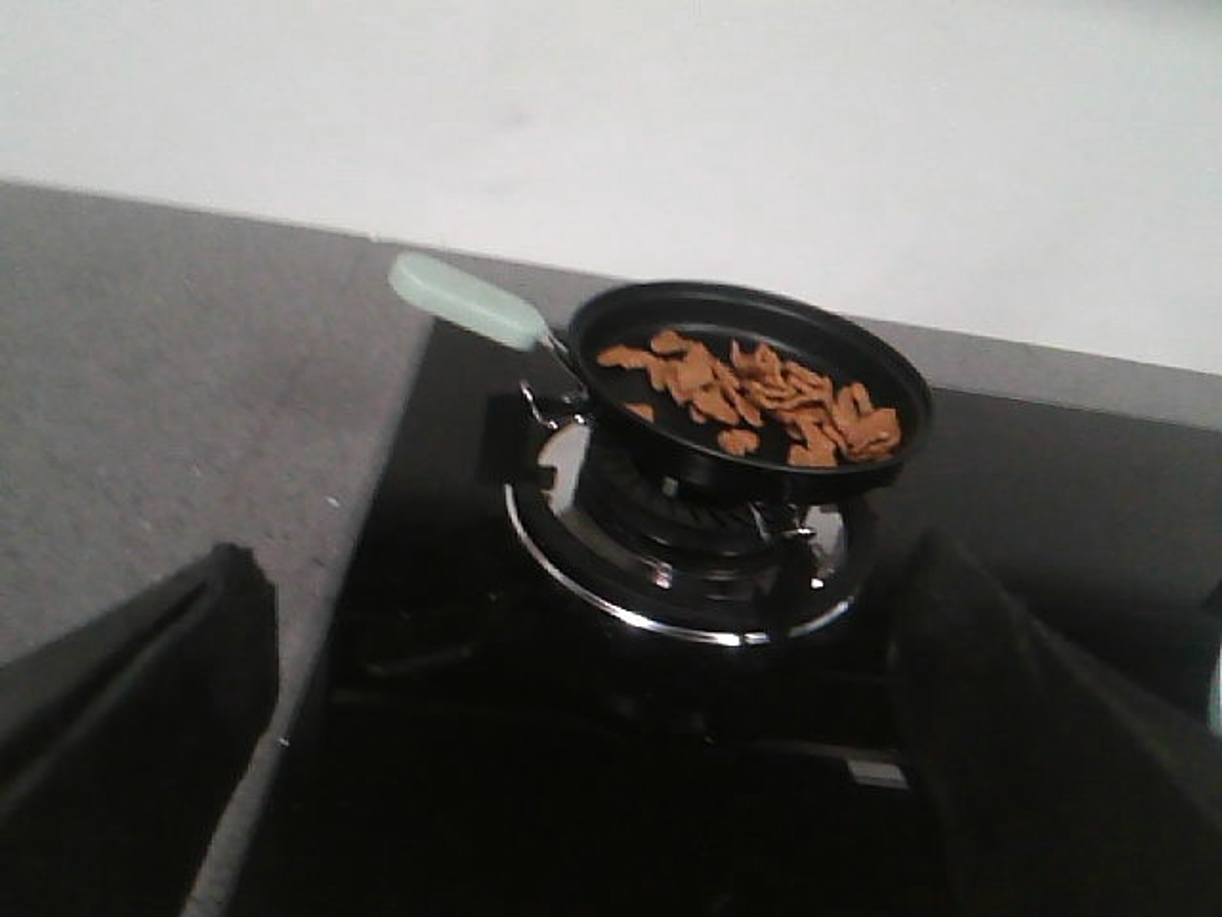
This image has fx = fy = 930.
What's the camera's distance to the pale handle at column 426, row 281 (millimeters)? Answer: Roughly 360 mm.
